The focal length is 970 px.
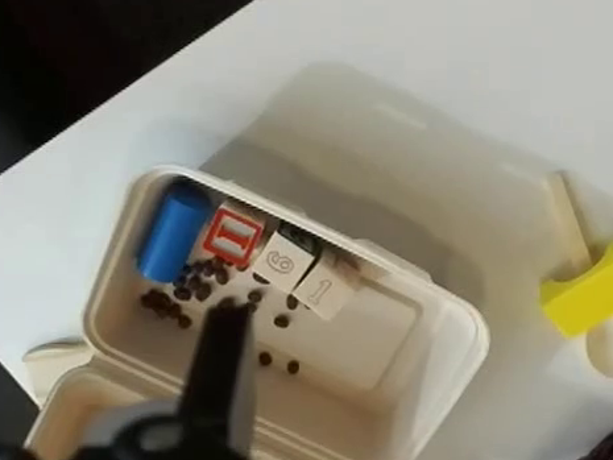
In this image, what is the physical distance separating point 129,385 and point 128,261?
0.088 meters

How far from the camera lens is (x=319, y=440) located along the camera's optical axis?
0.653 metres

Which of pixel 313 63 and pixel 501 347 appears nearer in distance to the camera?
pixel 313 63

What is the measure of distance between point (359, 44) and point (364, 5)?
0.074 ft

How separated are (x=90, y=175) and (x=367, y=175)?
18.3cm

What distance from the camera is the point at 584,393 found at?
25.19 inches

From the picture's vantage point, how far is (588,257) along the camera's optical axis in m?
0.597

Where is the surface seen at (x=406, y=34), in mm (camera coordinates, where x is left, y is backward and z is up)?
(-59, -567, 114)

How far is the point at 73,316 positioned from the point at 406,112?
11.07 inches

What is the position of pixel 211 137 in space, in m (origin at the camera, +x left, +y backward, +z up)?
(0.060, -0.614, 0.058)

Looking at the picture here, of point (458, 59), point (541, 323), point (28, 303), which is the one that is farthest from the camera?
point (28, 303)

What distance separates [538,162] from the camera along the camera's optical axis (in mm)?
583

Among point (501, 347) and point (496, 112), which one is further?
point (501, 347)

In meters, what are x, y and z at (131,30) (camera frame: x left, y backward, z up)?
(0.256, -1.424, 0.290)

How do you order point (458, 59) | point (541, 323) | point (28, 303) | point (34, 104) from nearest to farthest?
point (458, 59) < point (541, 323) < point (28, 303) < point (34, 104)

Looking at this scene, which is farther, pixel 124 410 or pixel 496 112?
pixel 124 410

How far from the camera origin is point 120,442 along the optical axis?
114mm

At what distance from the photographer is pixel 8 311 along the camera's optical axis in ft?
2.280

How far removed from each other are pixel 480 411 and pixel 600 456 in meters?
0.083

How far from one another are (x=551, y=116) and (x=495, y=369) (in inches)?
7.01

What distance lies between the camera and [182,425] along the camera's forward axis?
120 millimetres

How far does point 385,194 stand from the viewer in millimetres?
609

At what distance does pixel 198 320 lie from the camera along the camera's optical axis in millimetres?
661
